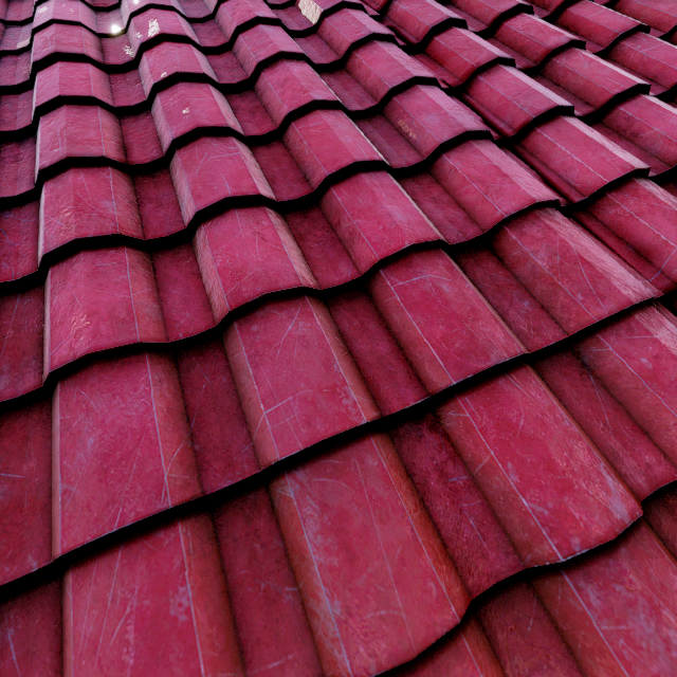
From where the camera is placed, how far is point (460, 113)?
63.7 inches

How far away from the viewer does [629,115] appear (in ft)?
5.53

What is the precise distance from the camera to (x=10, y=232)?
54.4 inches

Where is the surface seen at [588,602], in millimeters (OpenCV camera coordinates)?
(591, 624, 800)

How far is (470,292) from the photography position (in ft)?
3.88

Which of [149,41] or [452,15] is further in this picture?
[452,15]

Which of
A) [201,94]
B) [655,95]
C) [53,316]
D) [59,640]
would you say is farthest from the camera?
[655,95]

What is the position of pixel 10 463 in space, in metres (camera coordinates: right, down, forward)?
(-0.96, 0.37, 0.99)

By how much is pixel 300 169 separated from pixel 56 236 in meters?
1.00

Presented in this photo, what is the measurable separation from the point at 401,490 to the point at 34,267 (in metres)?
1.52

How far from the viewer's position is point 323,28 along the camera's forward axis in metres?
2.11

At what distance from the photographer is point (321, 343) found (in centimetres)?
109

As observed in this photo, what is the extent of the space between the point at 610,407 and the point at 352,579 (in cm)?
95

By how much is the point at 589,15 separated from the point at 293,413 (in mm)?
3067

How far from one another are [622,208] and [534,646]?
5.17ft

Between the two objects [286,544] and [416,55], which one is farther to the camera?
[416,55]

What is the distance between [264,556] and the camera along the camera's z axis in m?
0.89

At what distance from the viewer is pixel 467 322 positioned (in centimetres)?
109

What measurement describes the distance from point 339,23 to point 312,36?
0.65 feet

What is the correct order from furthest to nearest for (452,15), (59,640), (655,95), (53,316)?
(452,15) → (655,95) → (53,316) → (59,640)

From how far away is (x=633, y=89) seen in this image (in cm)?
173

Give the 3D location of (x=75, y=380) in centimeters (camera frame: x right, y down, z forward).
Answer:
(-80, 13, 103)

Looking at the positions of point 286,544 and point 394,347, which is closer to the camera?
point 286,544
